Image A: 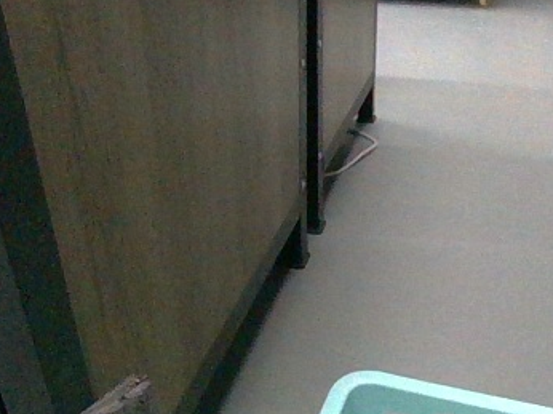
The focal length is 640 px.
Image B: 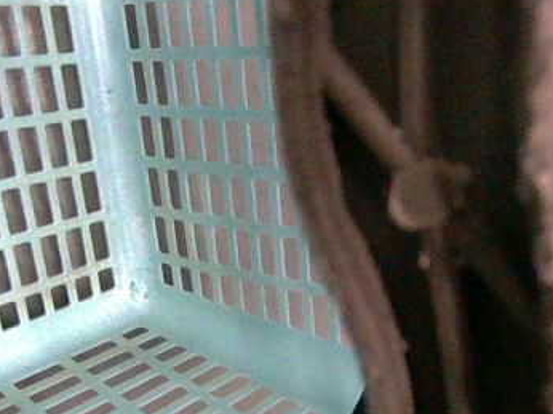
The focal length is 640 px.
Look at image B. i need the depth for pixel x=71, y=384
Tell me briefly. Pixel x=71, y=384 lies at roughly 0.319 meters from the camera.
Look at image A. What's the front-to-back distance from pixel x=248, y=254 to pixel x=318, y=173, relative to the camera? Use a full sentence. The distance from the camera to pixel x=318, y=173 minus the distance to pixel x=248, y=254 comes out to 0.329 meters.
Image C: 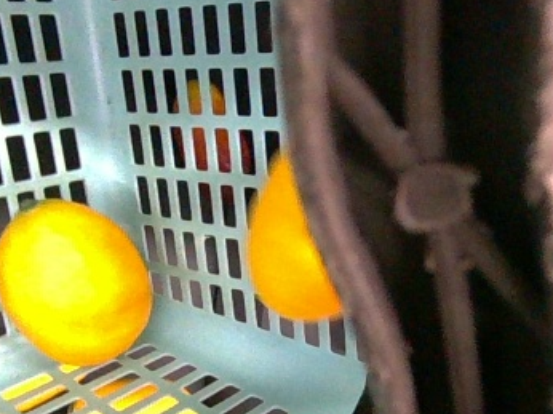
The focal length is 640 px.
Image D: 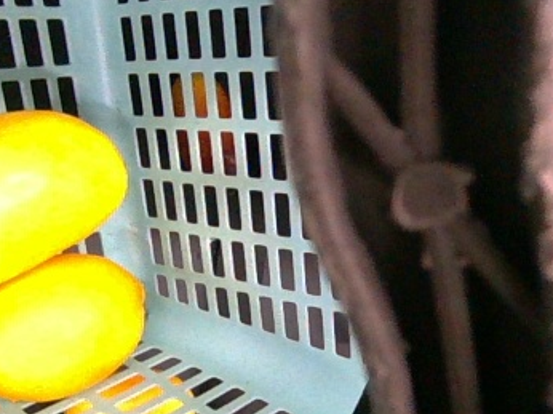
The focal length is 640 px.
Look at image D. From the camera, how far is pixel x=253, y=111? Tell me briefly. Pixel x=253, y=111 appears at a camera distance of 0.289 meters.
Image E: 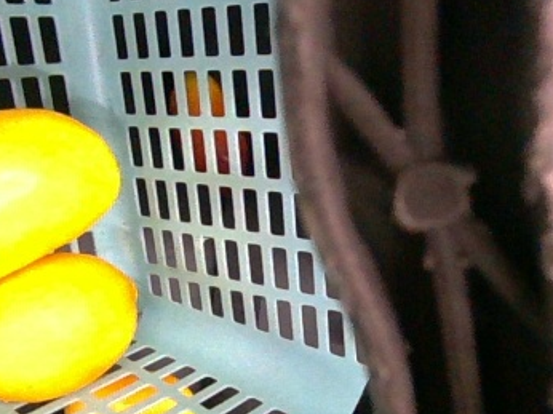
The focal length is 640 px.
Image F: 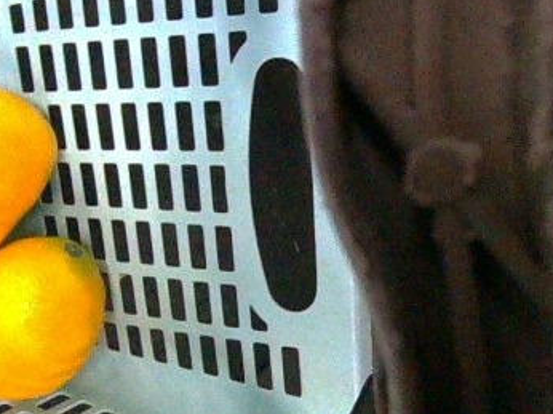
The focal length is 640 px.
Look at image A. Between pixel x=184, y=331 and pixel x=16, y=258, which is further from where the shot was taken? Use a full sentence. Between pixel x=16, y=258 and pixel x=184, y=331, the more distant from the lens is pixel x=184, y=331.
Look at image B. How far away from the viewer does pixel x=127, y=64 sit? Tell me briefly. Along the camera's viewing axis, pixel x=127, y=64 is 0.329 meters out.
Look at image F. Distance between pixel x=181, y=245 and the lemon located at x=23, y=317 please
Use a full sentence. The 3D distance between pixel x=181, y=245 and the lemon located at x=23, y=317 comes to 0.076 meters.
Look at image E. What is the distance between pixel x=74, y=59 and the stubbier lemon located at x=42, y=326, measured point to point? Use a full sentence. Going straight from pixel x=74, y=59 to the stubbier lemon located at x=42, y=326 covers 0.128 meters.
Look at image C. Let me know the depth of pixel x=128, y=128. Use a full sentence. The estimated depth of pixel x=128, y=128 from the camera is 0.334 meters.
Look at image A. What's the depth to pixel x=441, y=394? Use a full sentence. The estimated depth of pixel x=441, y=394 from the camera is 0.536 meters.
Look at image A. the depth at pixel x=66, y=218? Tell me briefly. Pixel x=66, y=218 has a depth from the camera of 0.403 meters.
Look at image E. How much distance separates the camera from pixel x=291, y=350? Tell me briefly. In camera coordinates, pixel x=291, y=350 has a depth of 0.300 meters.
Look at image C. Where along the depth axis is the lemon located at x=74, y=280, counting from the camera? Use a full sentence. The distance between the lens and the lemon located at x=74, y=280 is 0.301 meters.
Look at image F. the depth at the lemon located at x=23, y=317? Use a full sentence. The camera is separated from the lemon located at x=23, y=317 by 0.294 meters.
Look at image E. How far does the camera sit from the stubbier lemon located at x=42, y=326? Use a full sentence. The stubbier lemon located at x=42, y=326 lies at roughly 0.283 meters from the camera.
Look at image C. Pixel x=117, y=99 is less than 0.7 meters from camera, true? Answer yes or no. yes
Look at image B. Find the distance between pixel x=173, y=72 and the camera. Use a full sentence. Relative to the camera, pixel x=173, y=72 sits at a depth of 0.315 meters.
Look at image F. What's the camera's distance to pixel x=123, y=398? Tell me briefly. The camera depth at pixel x=123, y=398 is 0.322 meters.
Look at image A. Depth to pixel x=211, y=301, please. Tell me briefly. Pixel x=211, y=301 appears at a camera distance of 0.672 meters.
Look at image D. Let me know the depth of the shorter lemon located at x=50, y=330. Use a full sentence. In camera coordinates, the shorter lemon located at x=50, y=330 has a depth of 0.288 meters.
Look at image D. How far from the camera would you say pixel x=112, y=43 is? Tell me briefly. Measured from the camera, pixel x=112, y=43 is 0.327 meters away.
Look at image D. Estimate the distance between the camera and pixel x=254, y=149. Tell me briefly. The z-distance from the camera to pixel x=254, y=149 is 0.297 meters.
